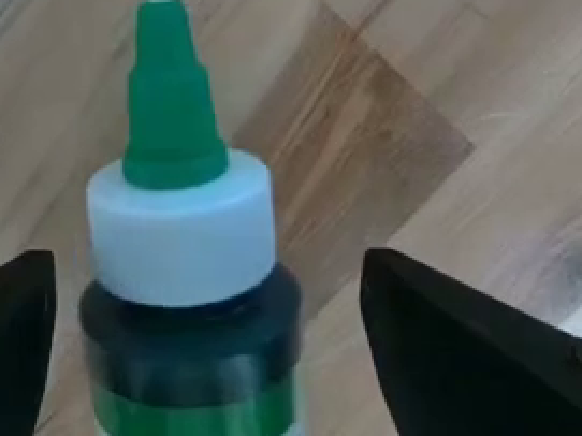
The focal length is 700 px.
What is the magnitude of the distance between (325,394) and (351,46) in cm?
7.1

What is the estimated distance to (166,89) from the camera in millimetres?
94

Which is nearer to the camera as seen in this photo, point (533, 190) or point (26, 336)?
point (26, 336)

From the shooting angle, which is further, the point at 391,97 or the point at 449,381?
the point at 391,97

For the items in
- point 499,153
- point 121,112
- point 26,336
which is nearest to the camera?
point 26,336

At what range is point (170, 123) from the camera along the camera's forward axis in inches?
3.70

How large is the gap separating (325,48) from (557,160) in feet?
0.172

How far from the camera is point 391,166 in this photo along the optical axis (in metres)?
0.133

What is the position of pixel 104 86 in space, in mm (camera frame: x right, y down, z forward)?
(-31, -22, 110)

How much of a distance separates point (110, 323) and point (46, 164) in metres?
0.032

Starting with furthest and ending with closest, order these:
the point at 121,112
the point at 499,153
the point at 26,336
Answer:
the point at 499,153 > the point at 121,112 > the point at 26,336

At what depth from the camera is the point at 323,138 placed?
0.415 ft

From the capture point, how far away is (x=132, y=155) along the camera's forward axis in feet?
0.316

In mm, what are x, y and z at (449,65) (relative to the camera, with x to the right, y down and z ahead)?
(27, -27, 128)

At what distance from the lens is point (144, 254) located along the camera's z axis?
3.69 inches

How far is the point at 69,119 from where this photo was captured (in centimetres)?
11.1

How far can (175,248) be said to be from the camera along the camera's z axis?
93 mm

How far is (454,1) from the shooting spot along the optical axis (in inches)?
4.86

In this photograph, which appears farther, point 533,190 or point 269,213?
point 533,190

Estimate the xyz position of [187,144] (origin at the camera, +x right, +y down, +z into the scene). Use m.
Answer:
(-0.014, -0.010, 0.095)

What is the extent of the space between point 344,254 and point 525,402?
66 mm

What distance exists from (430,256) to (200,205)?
0.209 feet

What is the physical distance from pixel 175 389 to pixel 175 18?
52 millimetres
